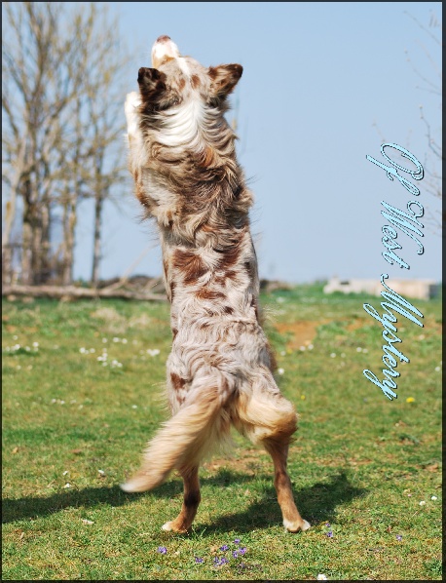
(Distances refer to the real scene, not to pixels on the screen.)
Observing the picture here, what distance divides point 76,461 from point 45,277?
19618 mm

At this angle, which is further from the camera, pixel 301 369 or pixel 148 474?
pixel 301 369

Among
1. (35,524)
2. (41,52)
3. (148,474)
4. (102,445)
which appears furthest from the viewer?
(41,52)

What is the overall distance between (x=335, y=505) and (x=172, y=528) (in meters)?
1.33

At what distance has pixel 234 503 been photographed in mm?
5602

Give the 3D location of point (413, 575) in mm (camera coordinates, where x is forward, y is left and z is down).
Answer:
(4239, -1092, 1628)

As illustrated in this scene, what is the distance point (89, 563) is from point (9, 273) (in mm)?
18537

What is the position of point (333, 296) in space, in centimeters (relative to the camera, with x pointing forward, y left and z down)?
(2628, -393, 19)

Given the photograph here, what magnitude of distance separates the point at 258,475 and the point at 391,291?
1960 mm

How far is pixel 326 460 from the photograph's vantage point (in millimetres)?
7008

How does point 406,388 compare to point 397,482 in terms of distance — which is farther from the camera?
point 406,388

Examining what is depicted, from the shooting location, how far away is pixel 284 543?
466 centimetres

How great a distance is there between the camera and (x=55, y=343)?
13.3 metres

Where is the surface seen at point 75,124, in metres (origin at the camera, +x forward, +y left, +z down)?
(25.39, 5.07, -5.74)

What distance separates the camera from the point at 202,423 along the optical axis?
4281 millimetres

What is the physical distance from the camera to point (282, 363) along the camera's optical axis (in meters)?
12.2

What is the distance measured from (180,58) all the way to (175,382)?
2116 mm

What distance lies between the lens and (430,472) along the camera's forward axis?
6575 millimetres

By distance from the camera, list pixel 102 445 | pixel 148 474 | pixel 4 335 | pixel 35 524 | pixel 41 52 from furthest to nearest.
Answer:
1. pixel 41 52
2. pixel 4 335
3. pixel 102 445
4. pixel 35 524
5. pixel 148 474

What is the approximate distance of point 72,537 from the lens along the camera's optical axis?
4.91m

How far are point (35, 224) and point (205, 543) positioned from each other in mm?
21907

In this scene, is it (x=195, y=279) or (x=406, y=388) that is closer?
(x=195, y=279)

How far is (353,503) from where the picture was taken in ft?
18.3
